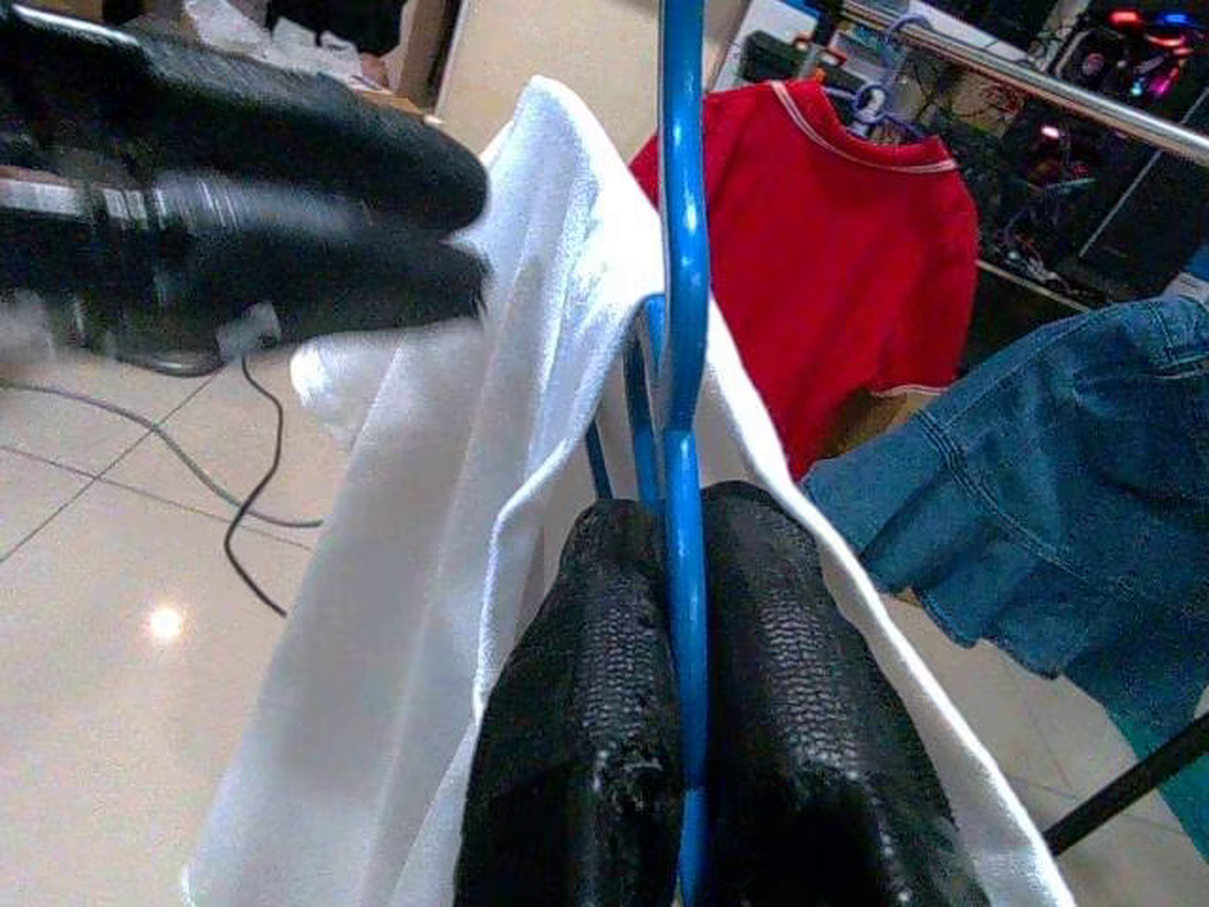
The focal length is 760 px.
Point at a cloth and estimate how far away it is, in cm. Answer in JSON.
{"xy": [841, 235], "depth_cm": 84.3}
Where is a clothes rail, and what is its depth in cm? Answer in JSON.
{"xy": [1089, 108], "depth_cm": 69.5}
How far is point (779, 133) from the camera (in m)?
0.793
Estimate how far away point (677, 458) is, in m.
0.081
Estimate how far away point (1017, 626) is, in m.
0.731
